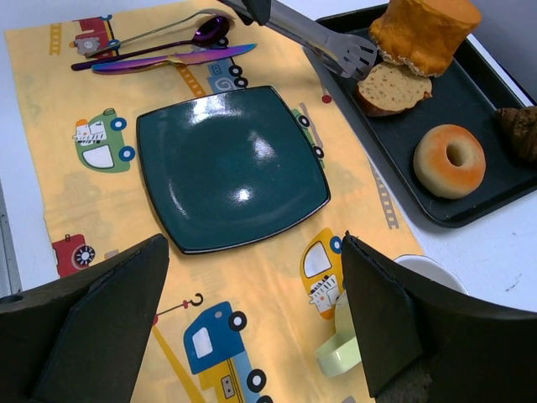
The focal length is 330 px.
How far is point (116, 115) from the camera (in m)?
0.386
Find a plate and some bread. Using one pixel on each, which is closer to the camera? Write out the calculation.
Plate: at (231, 168), depth ≈ 35.7 cm
Bread: at (390, 84), depth ≈ 43.3 cm
Depths: 35.7 < 43.3
Answer: plate
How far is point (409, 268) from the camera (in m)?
0.244
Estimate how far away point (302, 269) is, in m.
0.340
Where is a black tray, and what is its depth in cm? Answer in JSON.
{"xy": [394, 143], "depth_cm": 42.4}
